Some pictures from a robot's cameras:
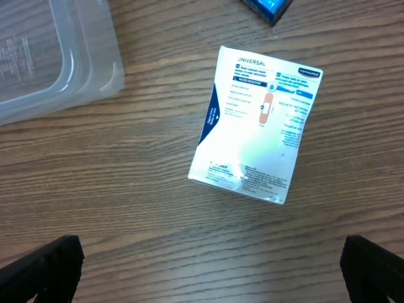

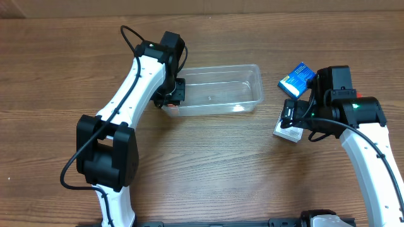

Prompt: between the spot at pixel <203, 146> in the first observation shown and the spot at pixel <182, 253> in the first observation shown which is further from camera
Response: spot at pixel <182, 253> in the first observation shown

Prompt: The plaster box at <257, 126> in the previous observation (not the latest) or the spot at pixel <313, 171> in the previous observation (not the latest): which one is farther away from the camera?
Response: spot at pixel <313, 171> in the previous observation (not the latest)

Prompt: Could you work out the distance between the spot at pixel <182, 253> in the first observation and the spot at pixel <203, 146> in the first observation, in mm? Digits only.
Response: 123

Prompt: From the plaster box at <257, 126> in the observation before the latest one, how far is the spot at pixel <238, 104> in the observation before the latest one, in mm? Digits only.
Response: 23

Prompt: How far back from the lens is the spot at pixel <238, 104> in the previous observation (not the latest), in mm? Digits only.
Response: 211

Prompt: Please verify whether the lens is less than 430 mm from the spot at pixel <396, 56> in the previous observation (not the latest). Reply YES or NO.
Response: YES

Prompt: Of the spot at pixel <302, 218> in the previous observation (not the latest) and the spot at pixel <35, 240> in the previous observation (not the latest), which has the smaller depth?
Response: spot at pixel <302, 218> in the previous observation (not the latest)

